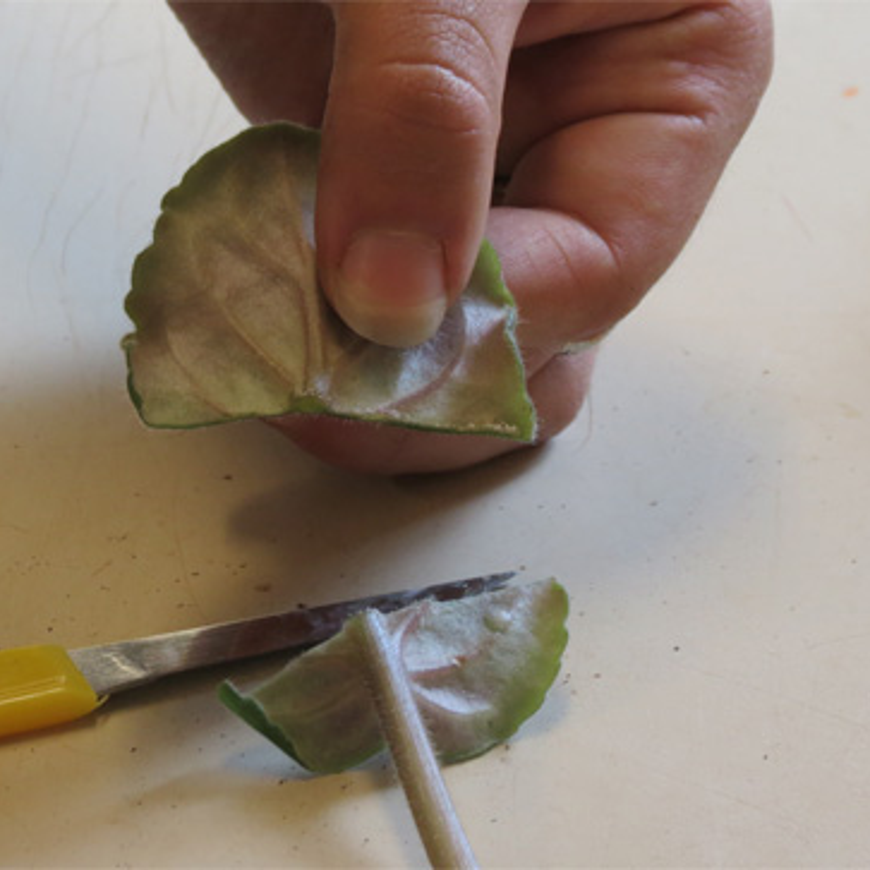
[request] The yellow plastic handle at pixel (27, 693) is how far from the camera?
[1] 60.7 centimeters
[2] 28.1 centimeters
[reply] [2]
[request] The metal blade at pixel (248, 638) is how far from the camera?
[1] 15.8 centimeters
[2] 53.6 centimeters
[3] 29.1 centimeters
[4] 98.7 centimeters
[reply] [3]
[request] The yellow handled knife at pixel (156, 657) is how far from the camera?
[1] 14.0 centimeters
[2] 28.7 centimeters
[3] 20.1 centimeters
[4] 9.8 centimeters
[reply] [2]
